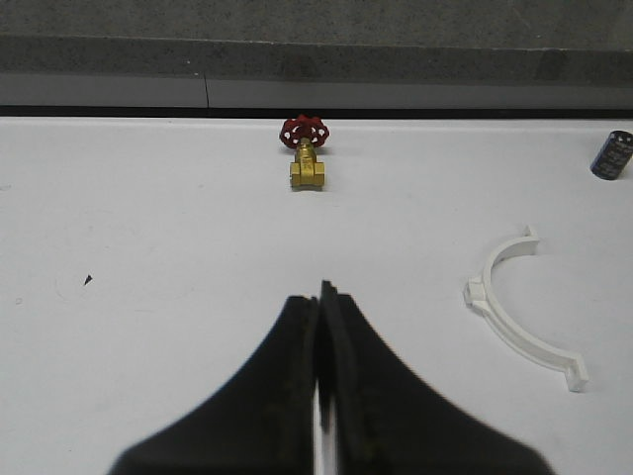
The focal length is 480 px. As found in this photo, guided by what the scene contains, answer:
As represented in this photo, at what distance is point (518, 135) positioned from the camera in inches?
22.39

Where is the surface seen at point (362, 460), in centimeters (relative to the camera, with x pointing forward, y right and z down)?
(6.1, 0.6, 3.1)

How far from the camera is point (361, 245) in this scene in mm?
446

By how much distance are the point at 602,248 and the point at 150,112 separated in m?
0.497

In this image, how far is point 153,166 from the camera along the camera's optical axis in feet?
1.672

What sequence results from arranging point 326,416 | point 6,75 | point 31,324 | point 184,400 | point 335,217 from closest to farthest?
point 326,416
point 184,400
point 31,324
point 335,217
point 6,75

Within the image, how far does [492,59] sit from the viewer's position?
1.765ft

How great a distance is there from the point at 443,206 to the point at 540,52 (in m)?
0.212

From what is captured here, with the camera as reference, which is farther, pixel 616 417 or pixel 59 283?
pixel 59 283

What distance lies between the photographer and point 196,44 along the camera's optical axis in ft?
1.655

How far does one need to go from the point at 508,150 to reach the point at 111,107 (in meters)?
0.457

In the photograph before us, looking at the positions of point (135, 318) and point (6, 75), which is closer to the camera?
point (135, 318)

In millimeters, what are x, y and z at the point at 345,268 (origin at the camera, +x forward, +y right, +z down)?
(427, 25, 47)

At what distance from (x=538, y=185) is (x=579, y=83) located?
0.166m

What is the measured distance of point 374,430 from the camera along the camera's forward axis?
0.210 ft

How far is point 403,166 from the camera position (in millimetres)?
526

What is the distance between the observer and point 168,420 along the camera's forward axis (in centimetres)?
33.0

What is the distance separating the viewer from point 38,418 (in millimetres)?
327

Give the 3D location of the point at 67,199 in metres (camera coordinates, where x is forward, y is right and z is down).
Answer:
(0.471, -0.240, -0.015)

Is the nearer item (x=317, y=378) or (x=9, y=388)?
(x=317, y=378)

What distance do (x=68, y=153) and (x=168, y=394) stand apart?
0.998 ft

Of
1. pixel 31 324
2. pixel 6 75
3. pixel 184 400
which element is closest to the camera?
pixel 184 400

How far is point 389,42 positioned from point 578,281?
300 mm
